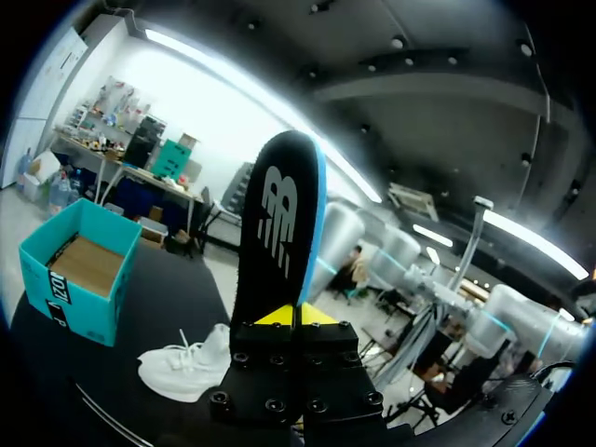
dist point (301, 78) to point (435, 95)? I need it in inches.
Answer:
83.7 inches
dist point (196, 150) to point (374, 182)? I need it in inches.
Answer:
153.2 inches
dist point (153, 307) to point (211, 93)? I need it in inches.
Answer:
122.9 inches
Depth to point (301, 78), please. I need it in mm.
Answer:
2599 millimetres
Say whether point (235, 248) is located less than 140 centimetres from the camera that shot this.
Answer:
no
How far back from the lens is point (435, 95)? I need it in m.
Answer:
1.636 metres
